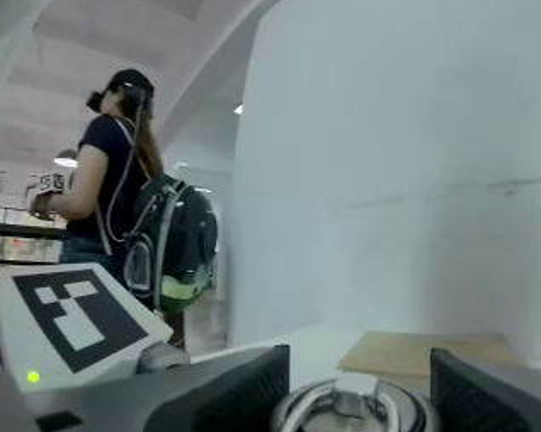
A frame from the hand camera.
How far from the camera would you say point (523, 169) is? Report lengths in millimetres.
273
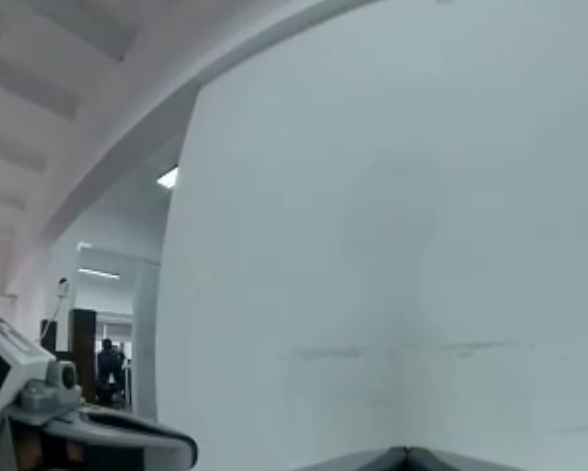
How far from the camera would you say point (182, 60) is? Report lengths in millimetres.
1614
